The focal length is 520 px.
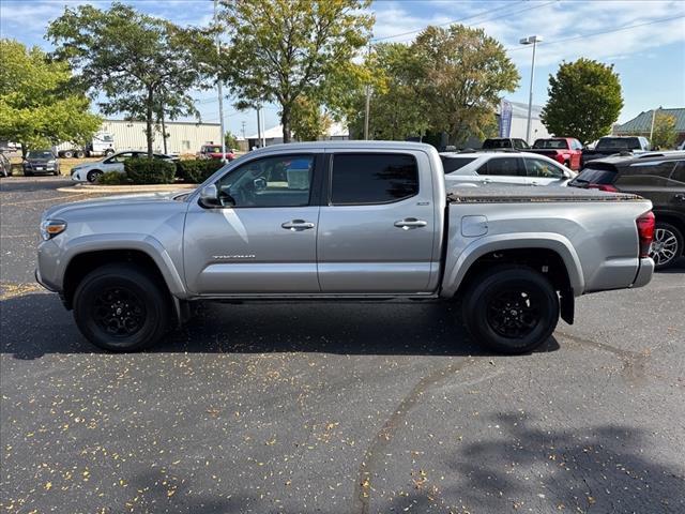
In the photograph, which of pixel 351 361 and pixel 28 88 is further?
pixel 28 88

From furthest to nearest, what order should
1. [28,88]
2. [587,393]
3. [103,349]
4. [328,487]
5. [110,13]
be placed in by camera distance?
[28,88]
[110,13]
[103,349]
[587,393]
[328,487]

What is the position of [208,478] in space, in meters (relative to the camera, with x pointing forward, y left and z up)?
(2.95, 0.76, -1.25)

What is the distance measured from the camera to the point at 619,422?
3.48 metres

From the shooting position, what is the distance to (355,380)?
4.14 metres

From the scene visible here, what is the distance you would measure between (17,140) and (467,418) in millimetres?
42268

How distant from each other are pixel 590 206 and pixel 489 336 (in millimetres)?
1403

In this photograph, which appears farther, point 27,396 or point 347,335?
point 347,335

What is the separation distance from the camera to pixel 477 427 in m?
3.43

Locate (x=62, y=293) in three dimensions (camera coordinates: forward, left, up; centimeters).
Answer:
(470, 253, -33)

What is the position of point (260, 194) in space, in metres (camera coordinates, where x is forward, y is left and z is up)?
(4.55, 0.72, 0.55)

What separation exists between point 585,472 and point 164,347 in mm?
3631

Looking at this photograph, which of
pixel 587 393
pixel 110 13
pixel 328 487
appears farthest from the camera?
pixel 110 13

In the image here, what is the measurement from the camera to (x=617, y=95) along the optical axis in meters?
35.8

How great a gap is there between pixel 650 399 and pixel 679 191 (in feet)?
16.2

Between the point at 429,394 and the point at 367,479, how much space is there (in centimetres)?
112

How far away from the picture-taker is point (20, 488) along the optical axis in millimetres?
2906

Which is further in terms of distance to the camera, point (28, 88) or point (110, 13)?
point (28, 88)

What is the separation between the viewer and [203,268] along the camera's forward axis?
14.7 ft

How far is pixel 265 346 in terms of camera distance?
4852 mm

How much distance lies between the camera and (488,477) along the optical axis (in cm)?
291

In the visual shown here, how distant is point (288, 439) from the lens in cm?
333

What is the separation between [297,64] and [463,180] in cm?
963
